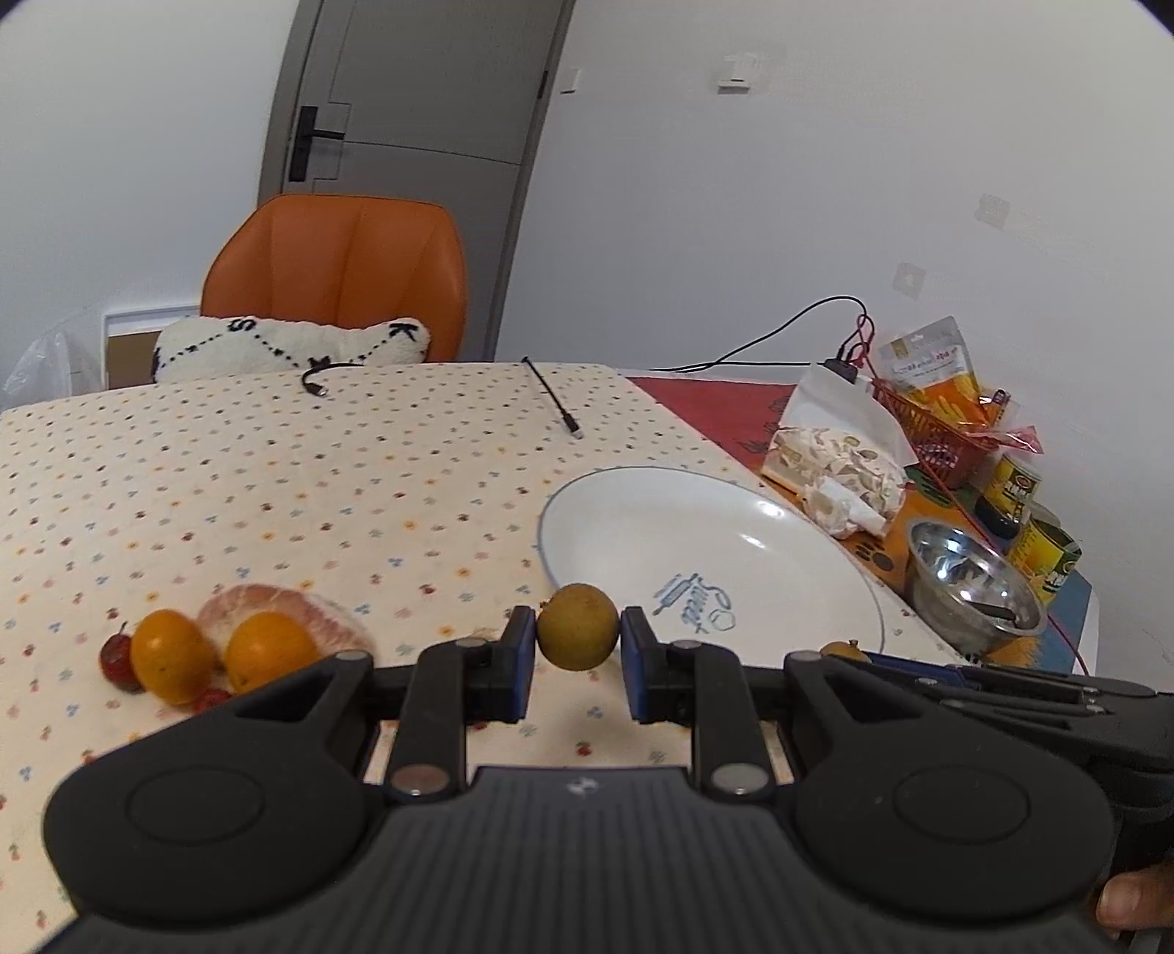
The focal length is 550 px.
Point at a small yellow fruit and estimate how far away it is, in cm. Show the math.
Position in the image: (580, 621)
Edges: (559, 667), (598, 589)
Apparent size = √((598 - 559)² + (667 - 589)²) = 87 px
Real size ≈ 2.5 cm
Distance from the camera = focal length · real size / apparent size = 550 · 2.5 / 87 = 15.8 cm
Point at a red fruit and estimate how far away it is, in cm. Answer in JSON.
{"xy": [132, 684], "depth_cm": 16.4}
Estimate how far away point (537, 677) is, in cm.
24.8
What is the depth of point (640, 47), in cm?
113.8
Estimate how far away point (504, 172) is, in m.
1.60
